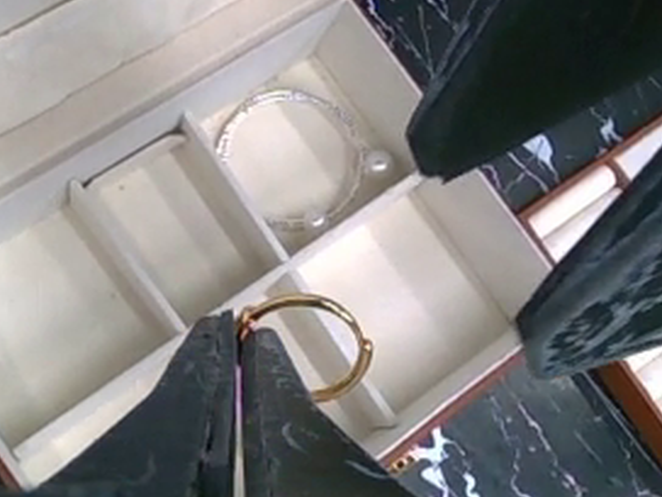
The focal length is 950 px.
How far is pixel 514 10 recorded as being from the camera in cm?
14.2

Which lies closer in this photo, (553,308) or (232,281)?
(553,308)

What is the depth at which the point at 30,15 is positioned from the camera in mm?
324

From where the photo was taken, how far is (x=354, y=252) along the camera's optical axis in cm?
44.5

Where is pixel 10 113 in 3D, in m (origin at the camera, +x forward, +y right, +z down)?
(0.352, -0.122, -0.052)

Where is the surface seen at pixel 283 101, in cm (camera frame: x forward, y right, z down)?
(45.2, -2.3, -7.1)

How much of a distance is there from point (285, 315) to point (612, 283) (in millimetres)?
312

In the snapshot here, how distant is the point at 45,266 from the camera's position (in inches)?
15.97

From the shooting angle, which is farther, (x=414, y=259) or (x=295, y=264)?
(x=414, y=259)

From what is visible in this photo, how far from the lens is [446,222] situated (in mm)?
452

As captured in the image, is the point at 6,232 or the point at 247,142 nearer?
the point at 6,232

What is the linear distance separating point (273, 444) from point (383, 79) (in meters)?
0.343

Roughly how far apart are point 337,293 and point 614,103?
7.39 inches

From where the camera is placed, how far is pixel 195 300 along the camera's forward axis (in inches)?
16.48

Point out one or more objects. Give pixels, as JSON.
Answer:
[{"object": "bangle", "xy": [290, 154]}, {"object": "ring", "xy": [307, 342]}]

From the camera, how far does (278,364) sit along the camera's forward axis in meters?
0.124

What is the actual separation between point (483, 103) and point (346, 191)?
0.297 m

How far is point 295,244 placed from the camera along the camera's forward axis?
0.433 meters
